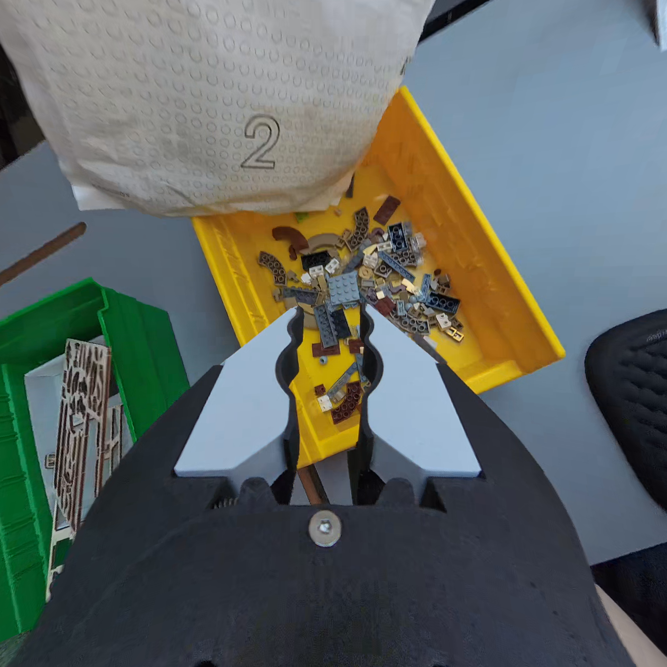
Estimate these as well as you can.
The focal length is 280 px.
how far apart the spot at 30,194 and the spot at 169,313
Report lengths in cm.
31.7 centimetres
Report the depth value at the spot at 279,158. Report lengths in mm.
225 millimetres
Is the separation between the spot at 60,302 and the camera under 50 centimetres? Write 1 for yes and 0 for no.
1
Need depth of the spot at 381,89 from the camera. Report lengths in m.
0.218 metres
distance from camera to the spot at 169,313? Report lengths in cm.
35.8 centimetres
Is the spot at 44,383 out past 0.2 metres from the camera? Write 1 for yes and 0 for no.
1
